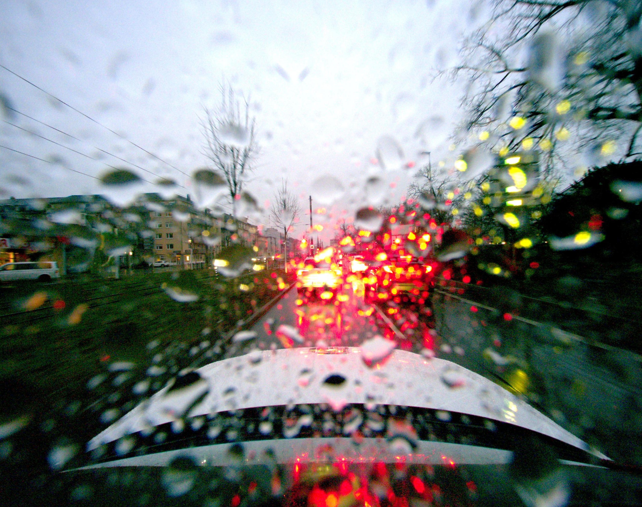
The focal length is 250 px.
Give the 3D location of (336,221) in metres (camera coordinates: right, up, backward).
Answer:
(3.63, 7.12, -55.62)

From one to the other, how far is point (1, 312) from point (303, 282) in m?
9.08

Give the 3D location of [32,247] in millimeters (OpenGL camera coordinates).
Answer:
(-34358, 713, -29960)

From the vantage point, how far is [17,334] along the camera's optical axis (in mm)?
4959

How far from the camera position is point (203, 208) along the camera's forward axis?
76603 millimetres

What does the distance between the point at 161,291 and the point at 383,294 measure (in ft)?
31.4

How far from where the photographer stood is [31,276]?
24057 millimetres

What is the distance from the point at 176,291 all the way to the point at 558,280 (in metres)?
16.3

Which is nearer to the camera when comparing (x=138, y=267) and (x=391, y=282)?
(x=391, y=282)

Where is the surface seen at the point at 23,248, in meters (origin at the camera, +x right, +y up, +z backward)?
(-34.21, 0.57, -28.99)

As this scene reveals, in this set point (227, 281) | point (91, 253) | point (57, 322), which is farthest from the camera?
point (91, 253)

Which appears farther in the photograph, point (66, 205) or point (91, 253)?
point (66, 205)

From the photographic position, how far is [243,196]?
29.2 ft

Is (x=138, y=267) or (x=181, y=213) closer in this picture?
(x=138, y=267)

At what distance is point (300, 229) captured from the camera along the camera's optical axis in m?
35.5

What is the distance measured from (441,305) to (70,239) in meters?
44.8

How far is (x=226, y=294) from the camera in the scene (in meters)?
9.36

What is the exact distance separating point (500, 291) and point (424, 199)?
378 inches

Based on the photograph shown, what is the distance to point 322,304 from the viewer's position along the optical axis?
346 inches

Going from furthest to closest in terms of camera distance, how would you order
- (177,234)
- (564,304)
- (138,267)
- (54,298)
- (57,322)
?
(177,234) → (138,267) → (54,298) → (564,304) → (57,322)

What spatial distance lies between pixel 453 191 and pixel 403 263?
5.42 metres

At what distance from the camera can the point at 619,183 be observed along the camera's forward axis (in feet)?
70.1

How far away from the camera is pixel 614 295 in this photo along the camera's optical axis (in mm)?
6125
